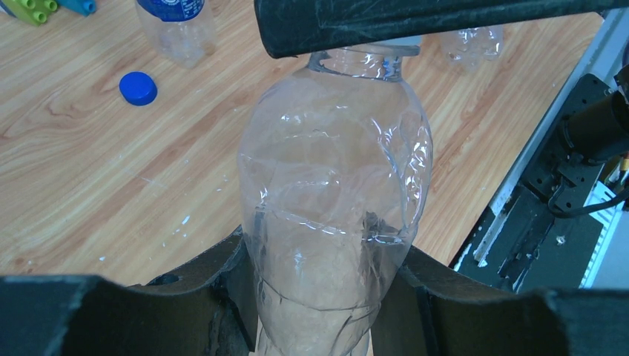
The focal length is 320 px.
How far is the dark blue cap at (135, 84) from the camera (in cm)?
28.4
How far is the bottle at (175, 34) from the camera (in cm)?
27.9
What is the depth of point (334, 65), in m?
0.08
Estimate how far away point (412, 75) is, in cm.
36.7
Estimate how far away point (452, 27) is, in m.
0.06
